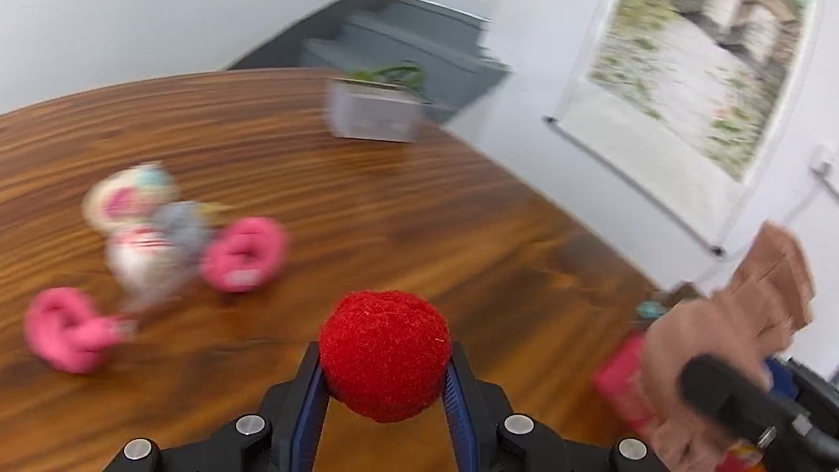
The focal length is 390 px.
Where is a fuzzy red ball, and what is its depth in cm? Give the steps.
Location: (384, 344)
Opposite edges: (319, 356), (450, 356)
Size in pixels = 450 − 319 = 131 px
Physical size ≈ 3.8 cm
Distance = focal length × physical size ÷ size in pixels = 390 × 3.8 ÷ 131 = 11.3 cm
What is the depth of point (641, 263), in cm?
110.5
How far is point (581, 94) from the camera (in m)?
1.152
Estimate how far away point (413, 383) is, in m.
0.104
